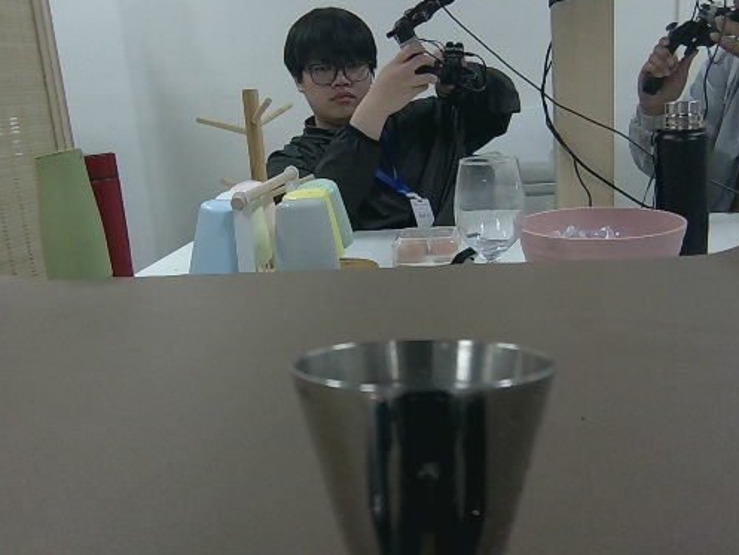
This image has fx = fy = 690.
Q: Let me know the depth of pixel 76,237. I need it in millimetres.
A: I'd estimate 764 millimetres.
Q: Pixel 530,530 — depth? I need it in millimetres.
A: 279 millimetres.
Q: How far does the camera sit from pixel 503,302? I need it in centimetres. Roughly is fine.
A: Depth: 55 centimetres.
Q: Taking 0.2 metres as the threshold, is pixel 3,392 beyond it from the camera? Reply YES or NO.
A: YES.
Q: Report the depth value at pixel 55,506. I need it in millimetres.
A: 322 millimetres from the camera.
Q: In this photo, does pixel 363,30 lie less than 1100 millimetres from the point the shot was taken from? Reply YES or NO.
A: NO.
